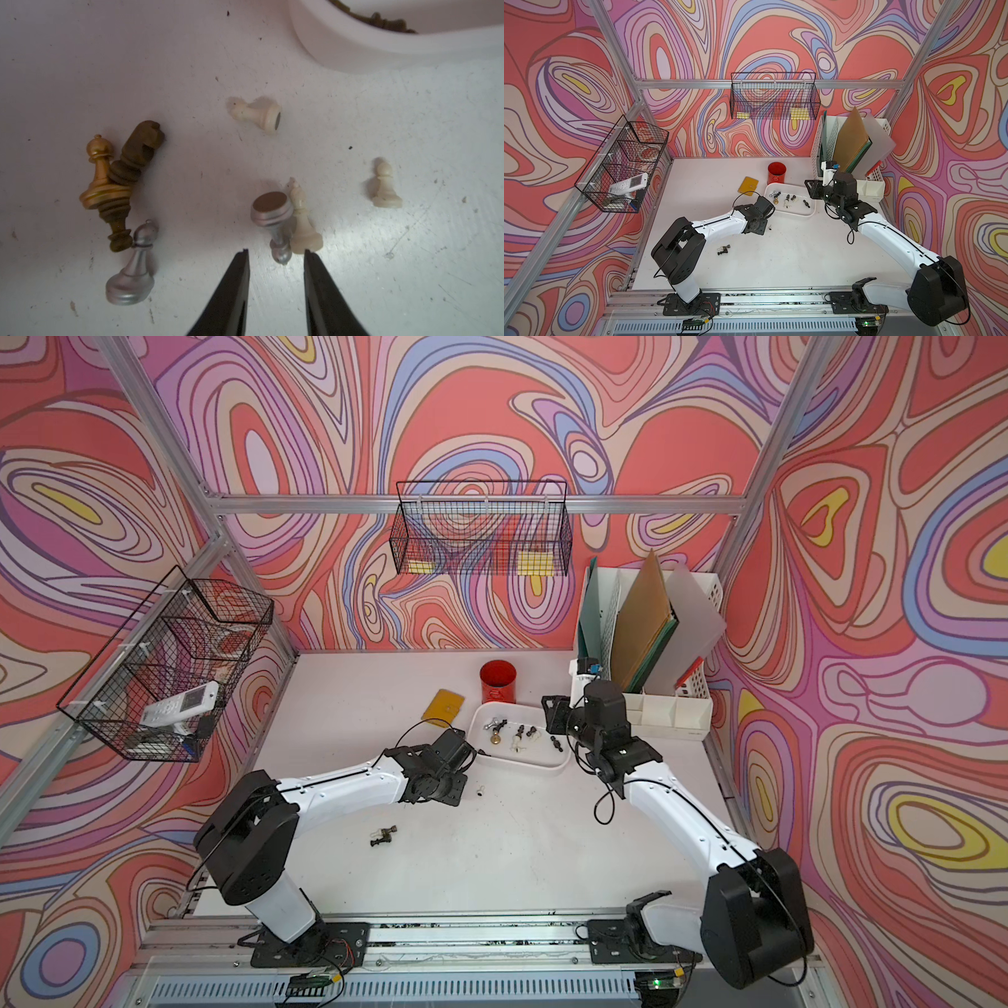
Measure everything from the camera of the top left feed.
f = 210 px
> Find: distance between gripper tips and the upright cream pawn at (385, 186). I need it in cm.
approximately 7.8 cm
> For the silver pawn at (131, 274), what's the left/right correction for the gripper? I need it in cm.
left by 8.6 cm
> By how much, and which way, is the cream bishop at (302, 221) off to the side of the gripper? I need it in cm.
right by 1.8 cm
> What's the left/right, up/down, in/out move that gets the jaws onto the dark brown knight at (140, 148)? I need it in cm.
left by 8.0 cm, up by 3.2 cm, forward by 4.8 cm
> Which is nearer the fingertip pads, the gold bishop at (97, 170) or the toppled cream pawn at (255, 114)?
the toppled cream pawn
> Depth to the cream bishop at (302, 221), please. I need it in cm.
approximately 13.1 cm
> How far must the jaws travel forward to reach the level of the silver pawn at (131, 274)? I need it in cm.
approximately 1.7 cm
